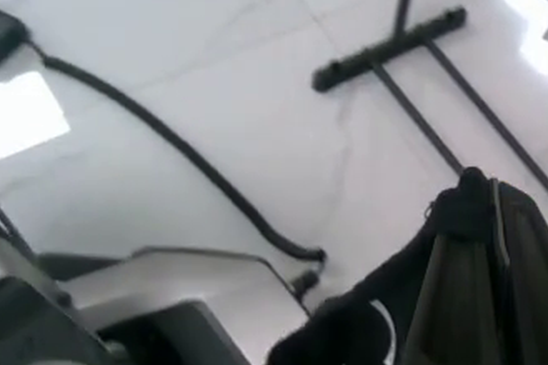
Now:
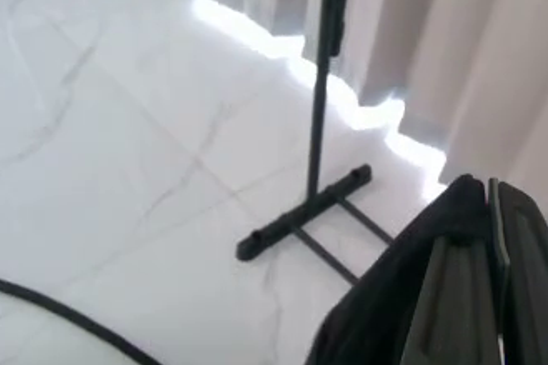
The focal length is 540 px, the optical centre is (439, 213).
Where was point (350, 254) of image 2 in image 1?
[430, 103]
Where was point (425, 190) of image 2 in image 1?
[525, 45]
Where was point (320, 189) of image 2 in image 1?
[408, 26]
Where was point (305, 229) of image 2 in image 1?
[386, 68]
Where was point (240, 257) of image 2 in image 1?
[315, 87]
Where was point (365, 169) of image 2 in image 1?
[460, 12]
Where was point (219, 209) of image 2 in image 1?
[300, 32]
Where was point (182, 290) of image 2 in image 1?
[254, 112]
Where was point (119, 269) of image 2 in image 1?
[195, 79]
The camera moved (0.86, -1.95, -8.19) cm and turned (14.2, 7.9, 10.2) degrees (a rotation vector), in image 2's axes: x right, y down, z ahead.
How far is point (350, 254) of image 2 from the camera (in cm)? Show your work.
Same point in image 1: (430, 103)
Lens distortion: small
With the camera's turn undone = (430, 103) rotated by (-14.2, -7.9, -10.2) degrees = (348, 247)
Parallax in y = 247 − 254 = -7 px, too small to triangulate
Depth by eye ≈ 124.5 cm
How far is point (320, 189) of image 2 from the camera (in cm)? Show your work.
Same point in image 1: (408, 26)
Lens distortion: small
With the camera's turn undone = (408, 26) rotated by (-14.2, -7.9, -10.2) degrees = (316, 179)
Parallax in y = 179 − 189 = -10 px
Pixels from centre = 179 − 213 = -34 px
Depth = (focal length × move down − pixels from centre × move ahead) ÷ parallax = (540 × (-1.95) − (-34) × (-8.19)) ÷ (-10) = (-1053 − 278.46) ÷ (-10) = -1331.46 ÷ (-10) = 133.1 cm
